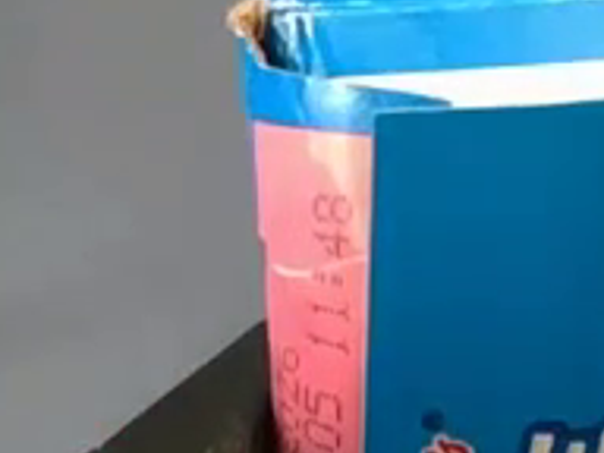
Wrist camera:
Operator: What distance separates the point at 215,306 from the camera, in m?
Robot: 0.356 metres from the camera.
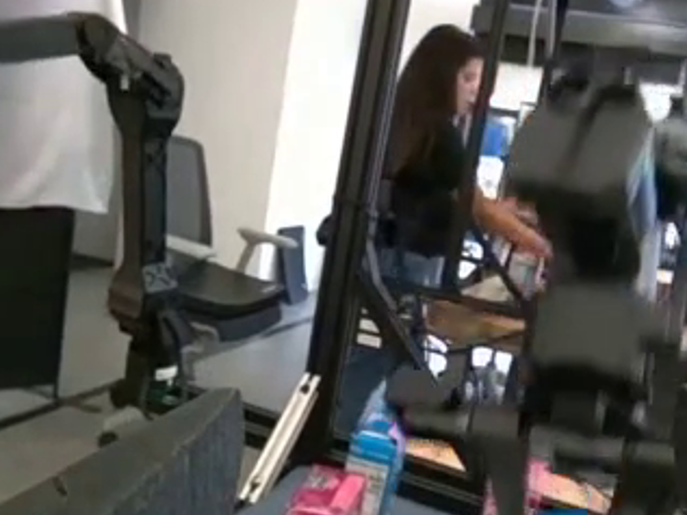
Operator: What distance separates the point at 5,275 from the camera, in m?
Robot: 2.796 metres from the camera.
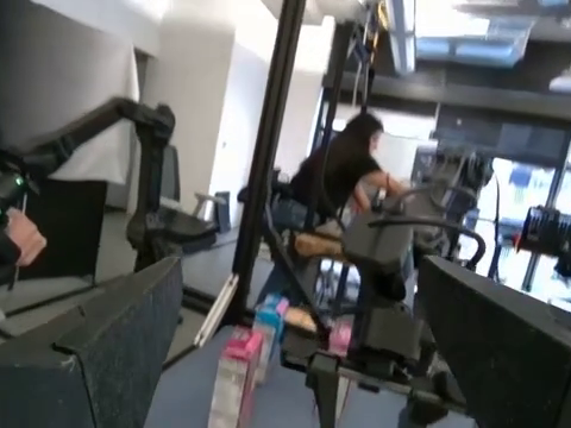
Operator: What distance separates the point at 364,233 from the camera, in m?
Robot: 0.356 metres from the camera.
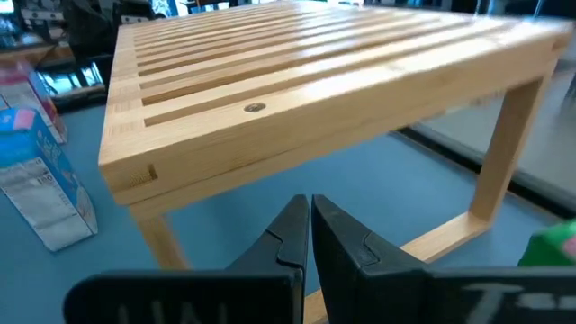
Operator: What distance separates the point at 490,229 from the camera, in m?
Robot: 0.239 metres from the camera.
